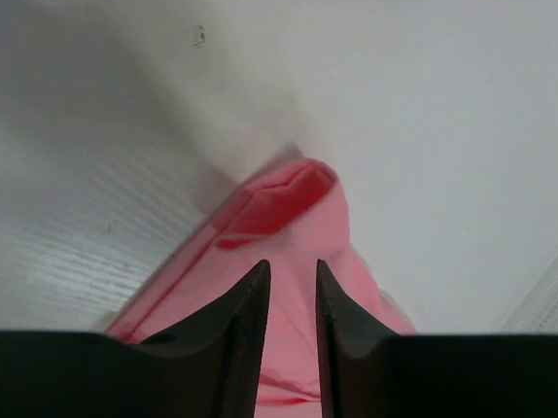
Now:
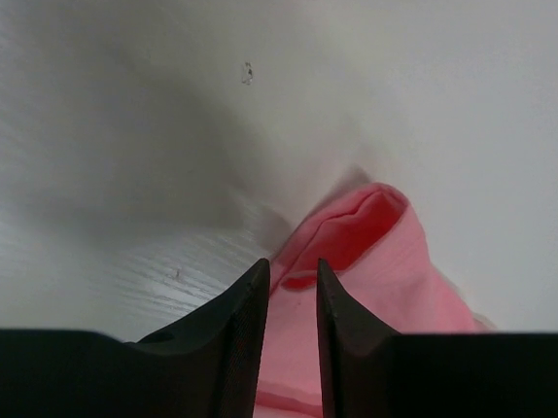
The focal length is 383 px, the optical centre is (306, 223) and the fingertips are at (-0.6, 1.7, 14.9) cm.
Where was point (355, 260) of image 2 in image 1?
[283, 227]
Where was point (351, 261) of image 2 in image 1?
[279, 228]
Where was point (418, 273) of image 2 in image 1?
[339, 244]
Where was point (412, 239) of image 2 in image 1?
[337, 213]
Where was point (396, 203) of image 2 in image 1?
[326, 178]
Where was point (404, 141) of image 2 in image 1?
[336, 124]
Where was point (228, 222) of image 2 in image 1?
[167, 182]
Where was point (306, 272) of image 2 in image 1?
[238, 235]
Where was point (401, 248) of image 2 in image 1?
[325, 220]
